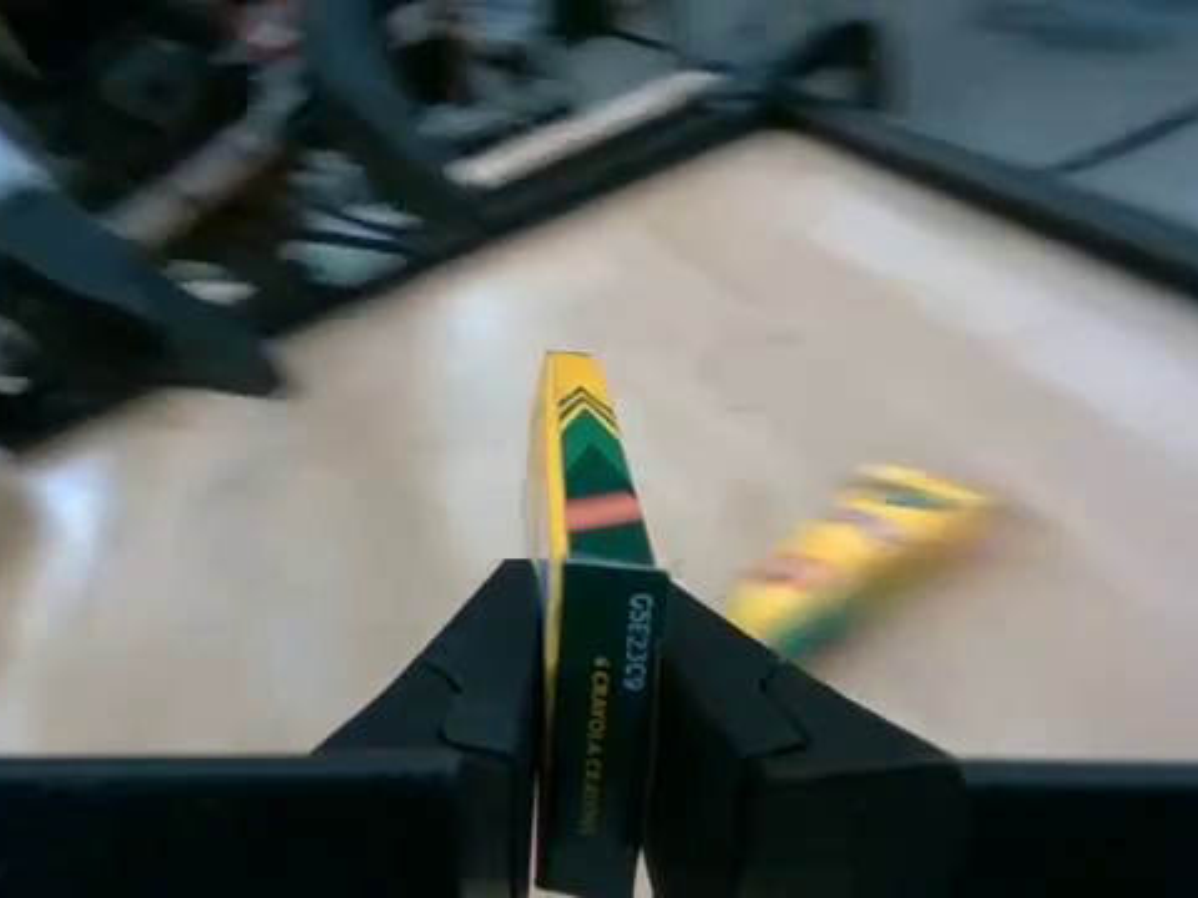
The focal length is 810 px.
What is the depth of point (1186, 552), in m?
0.235
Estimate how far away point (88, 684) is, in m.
0.357
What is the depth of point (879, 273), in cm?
39.0
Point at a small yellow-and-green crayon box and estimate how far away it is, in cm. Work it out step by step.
Position in the image: (904, 515)
Opposite edges: (827, 514), (885, 593)
Size in the image = sqrt((885 - 827)^2 + (593 - 514)^2) = 98 px
Physical size: about 3.0 cm
Distance from the camera = focal length * physical size / size in the image = 810 * 3.0 / 98 = 24.8 cm
